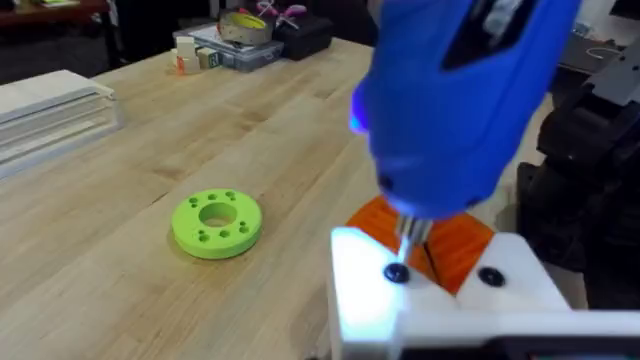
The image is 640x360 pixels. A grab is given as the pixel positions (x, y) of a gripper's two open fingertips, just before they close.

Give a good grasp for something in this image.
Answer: [[213, 225], [266, 255]]

